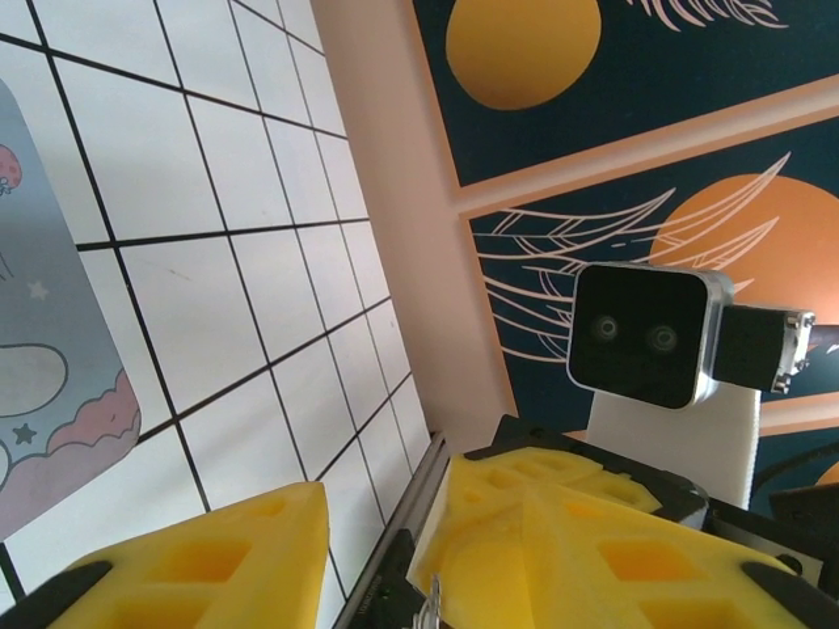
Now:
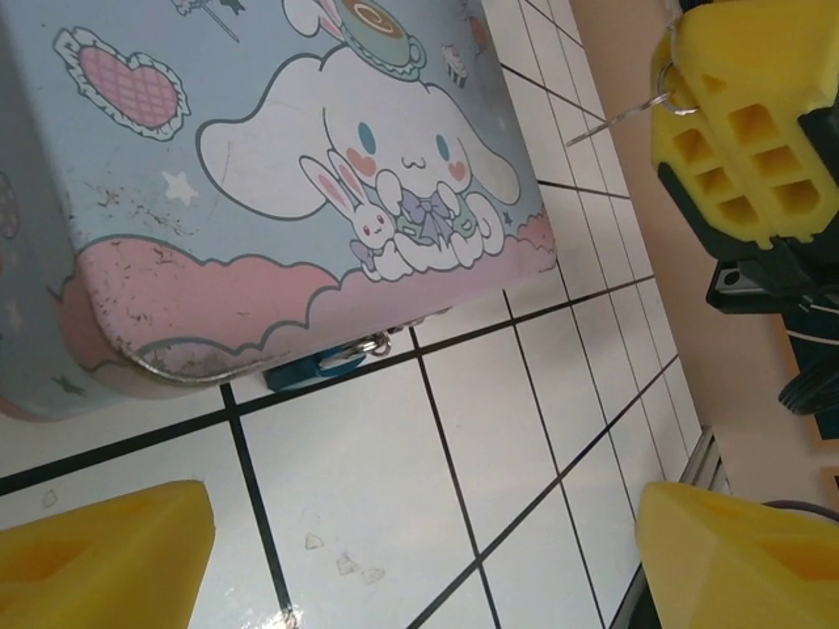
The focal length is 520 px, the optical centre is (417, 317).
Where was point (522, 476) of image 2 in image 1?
hidden
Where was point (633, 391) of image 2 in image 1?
[349, 432]
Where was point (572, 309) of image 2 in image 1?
[271, 372]
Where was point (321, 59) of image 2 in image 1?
out of view
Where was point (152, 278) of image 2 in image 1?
out of view
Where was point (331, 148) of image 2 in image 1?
out of view
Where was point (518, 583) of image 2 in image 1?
out of view
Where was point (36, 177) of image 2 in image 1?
out of view
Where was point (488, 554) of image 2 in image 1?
out of view
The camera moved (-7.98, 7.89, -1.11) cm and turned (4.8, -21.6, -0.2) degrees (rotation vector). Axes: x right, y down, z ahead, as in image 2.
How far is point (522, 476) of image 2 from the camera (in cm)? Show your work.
In image 1: hidden, so can't triangulate
Depth ≈ 28.6 cm
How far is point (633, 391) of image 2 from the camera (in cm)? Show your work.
In image 1: (349, 432)
Lens distortion: small
With the camera's turn undone = (349, 432) rotated by (-4.8, 21.6, 0.2) degrees = (548, 482)
Parallax in y = 482 − 391 = 91 px
Pixels from centre = 482 − 317 = 165 px
Depth = (focal length × move down − pixels from centre × move ahead) ÷ parallax = (520 × 7.89 − 165 × (-1.11)) ÷ 91 = (4102.8 − (-183.15)) ÷ 91 = 4285.95 ÷ 91 = 47.1 cm
